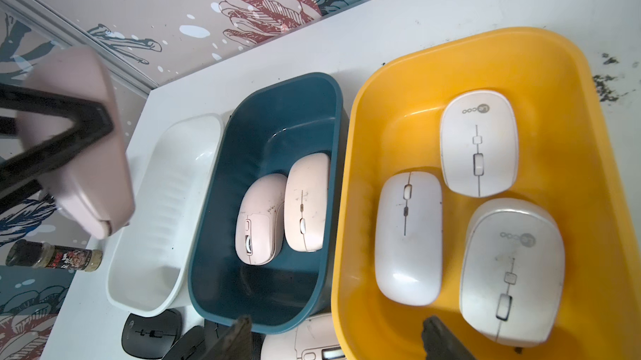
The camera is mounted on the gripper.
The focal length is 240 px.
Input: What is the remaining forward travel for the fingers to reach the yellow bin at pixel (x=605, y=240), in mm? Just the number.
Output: 45
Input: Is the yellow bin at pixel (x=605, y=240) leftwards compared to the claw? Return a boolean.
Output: False
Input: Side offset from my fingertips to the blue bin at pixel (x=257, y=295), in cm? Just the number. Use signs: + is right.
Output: -9.3
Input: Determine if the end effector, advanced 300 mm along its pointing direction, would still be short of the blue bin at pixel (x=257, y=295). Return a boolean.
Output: False
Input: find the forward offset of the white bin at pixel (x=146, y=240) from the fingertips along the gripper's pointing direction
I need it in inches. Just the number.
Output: 8.8
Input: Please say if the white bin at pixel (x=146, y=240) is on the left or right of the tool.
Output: left
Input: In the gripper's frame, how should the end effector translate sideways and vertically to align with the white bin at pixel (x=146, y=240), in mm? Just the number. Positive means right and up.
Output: [-288, -131]
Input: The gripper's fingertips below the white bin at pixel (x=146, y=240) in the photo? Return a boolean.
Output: True
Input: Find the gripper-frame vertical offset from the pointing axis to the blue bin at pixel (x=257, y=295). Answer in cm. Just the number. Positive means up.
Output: -13.4
